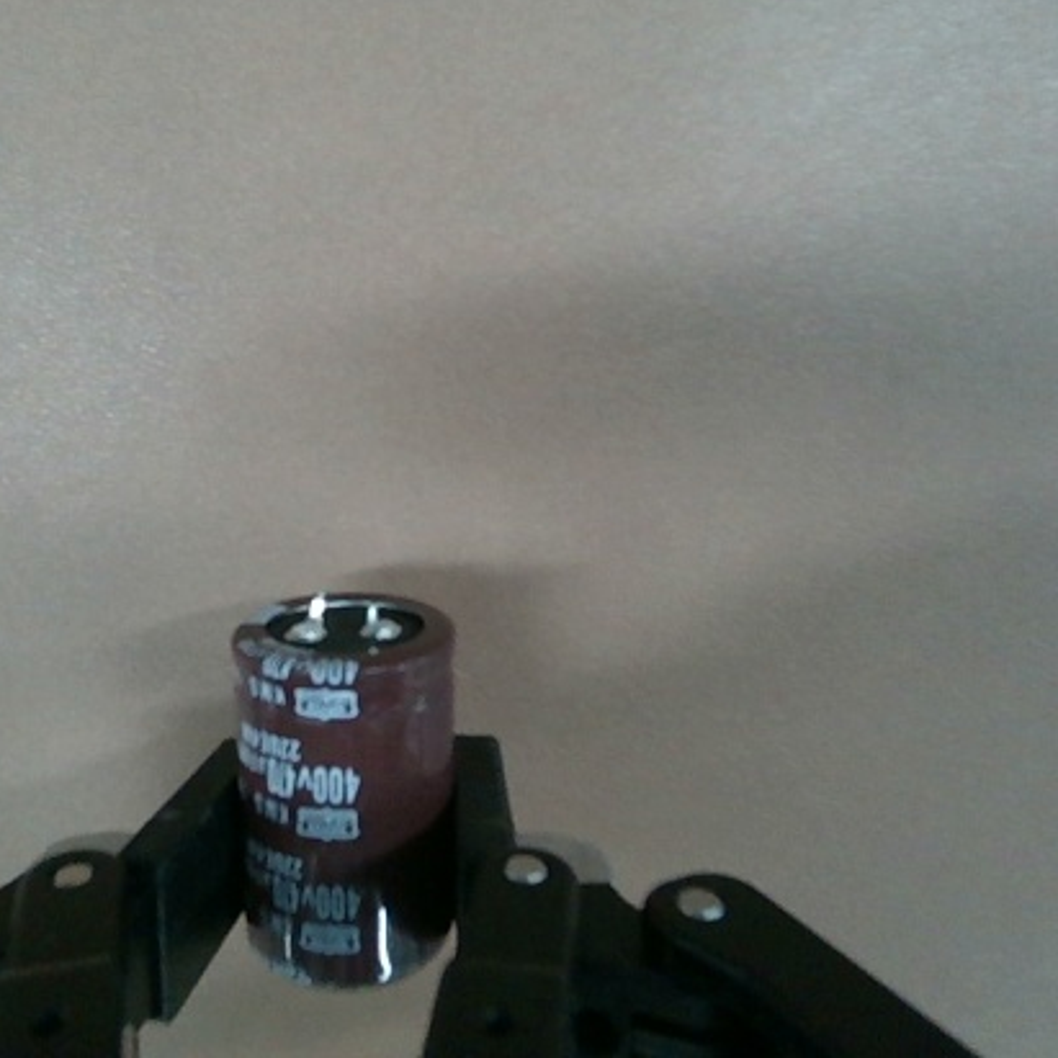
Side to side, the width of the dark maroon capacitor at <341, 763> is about 2.7 centimeters.
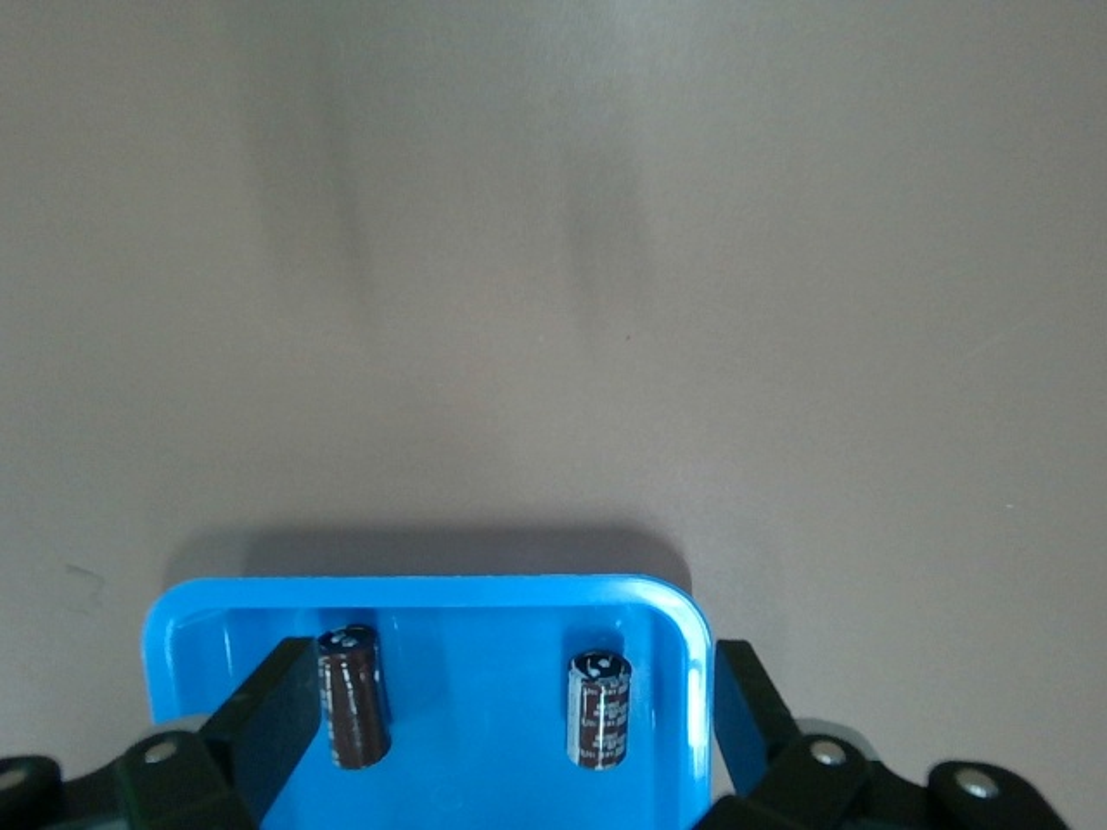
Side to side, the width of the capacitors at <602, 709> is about 2.8 centimeters.
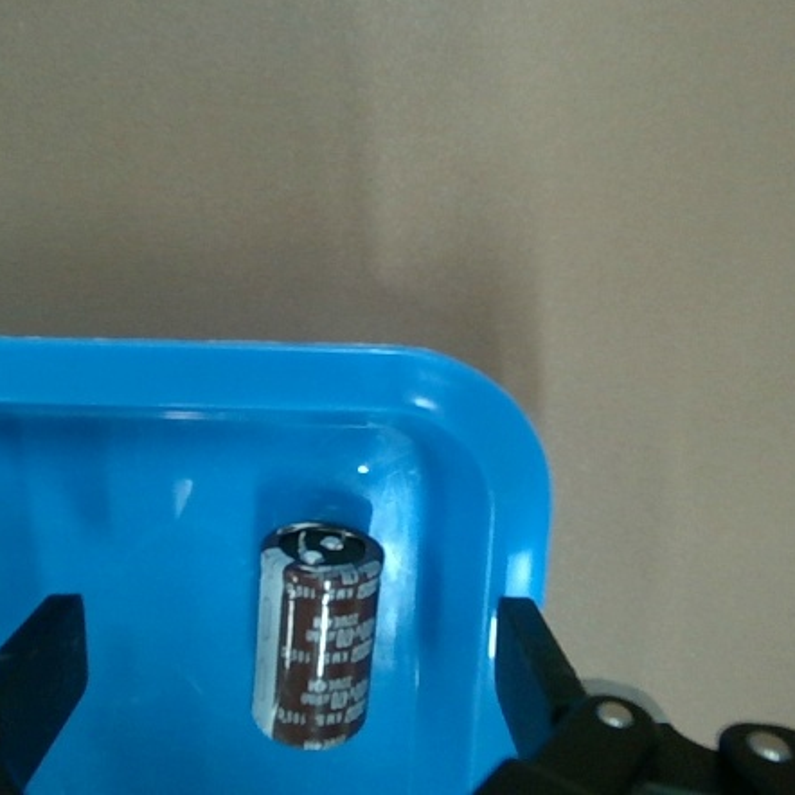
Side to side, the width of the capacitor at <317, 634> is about 2.7 centimeters.
